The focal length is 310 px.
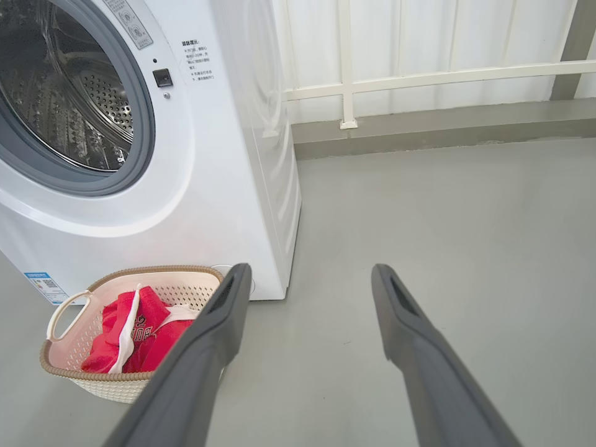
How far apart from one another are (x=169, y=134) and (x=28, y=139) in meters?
0.329

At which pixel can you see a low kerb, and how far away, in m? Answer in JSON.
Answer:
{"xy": [463, 130], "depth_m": 1.217}

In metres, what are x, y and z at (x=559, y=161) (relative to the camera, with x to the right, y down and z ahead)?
(0.907, -0.218, 1.050)

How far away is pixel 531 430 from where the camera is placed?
1.379ft

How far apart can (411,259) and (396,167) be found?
52.0 cm

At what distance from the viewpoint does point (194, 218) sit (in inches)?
21.83

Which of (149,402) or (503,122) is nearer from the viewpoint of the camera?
(149,402)

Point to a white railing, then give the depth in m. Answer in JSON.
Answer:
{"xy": [463, 67], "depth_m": 1.298}

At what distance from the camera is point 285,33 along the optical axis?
50.21 inches

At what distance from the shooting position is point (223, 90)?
426 mm

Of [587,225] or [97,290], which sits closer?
[97,290]

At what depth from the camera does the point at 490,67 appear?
124.6 cm

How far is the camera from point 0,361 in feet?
2.185

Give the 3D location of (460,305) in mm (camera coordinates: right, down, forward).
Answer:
(340, 172, 626)

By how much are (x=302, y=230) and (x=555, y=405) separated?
0.679 metres

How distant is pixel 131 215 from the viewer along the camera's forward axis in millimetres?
583

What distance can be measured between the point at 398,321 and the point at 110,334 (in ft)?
1.887

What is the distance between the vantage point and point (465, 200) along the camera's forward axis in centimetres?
93.6

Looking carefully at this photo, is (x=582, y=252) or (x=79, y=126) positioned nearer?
(x=582, y=252)
